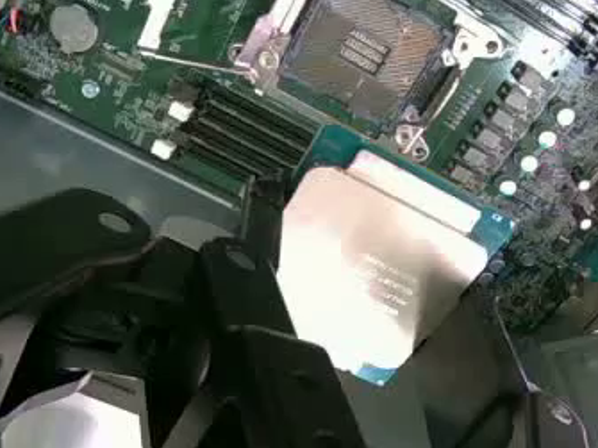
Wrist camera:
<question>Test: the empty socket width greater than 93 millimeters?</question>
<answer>No</answer>
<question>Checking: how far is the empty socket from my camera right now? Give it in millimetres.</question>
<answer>~304 millimeters</answer>
